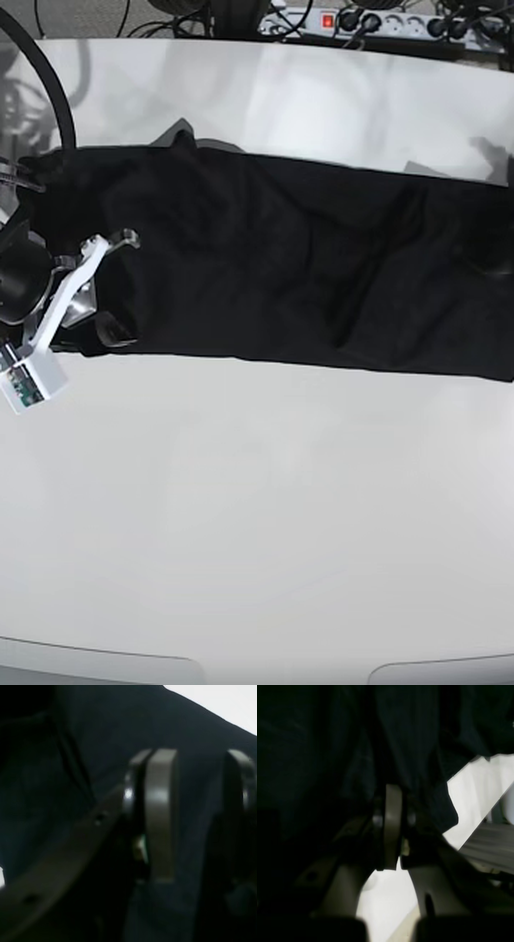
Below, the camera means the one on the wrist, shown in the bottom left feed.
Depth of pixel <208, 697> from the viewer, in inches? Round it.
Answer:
9 inches
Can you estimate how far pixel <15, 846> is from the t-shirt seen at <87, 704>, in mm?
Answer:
119 millimeters
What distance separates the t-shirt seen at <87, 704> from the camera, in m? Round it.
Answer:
0.25 meters
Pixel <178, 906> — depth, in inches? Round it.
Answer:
8 inches
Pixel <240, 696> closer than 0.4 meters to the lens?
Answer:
Yes
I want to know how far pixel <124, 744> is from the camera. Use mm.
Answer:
233 millimeters
